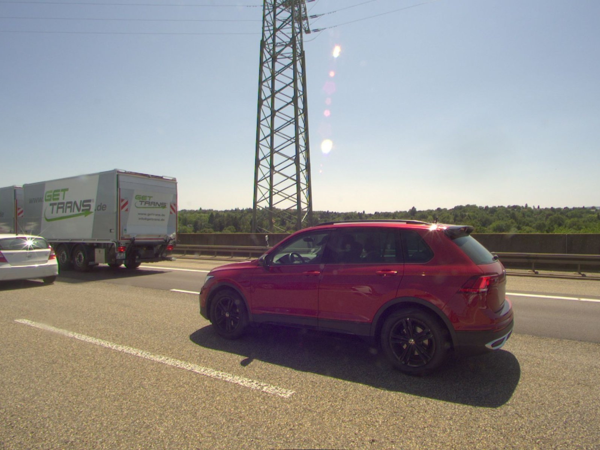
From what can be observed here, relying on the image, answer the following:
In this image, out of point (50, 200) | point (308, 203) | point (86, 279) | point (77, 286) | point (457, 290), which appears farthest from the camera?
point (308, 203)

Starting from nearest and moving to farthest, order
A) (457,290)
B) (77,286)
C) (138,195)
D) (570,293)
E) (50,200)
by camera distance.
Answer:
(457,290) → (570,293) → (77,286) → (138,195) → (50,200)

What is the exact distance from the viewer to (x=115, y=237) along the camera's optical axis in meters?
13.2

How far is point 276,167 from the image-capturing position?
53.7m

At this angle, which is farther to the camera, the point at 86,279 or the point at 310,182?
the point at 310,182

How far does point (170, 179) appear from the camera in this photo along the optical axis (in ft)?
49.3

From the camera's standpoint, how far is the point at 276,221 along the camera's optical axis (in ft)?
177

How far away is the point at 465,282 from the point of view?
11.3 feet

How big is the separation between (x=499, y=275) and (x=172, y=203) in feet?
44.1

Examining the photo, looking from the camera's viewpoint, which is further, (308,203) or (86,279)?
(308,203)

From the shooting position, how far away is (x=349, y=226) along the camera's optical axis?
453cm

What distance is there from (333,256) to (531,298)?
6.56 meters

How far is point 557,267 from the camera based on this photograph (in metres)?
13.2

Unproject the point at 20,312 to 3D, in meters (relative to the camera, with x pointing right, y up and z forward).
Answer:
(-5.38, -1.62, 7.21)

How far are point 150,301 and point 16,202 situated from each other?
45.3 ft

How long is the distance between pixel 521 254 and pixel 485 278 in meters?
11.0

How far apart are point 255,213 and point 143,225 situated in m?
34.3

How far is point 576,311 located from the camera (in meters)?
6.94

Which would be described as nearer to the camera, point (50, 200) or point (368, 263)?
point (368, 263)

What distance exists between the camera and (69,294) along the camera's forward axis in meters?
9.12

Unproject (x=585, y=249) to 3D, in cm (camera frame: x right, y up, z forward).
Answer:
(1012, -85, 1277)

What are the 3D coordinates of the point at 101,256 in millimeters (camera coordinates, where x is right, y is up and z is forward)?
(-7326, -1135, 13828)

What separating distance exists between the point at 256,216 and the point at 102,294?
39.2m
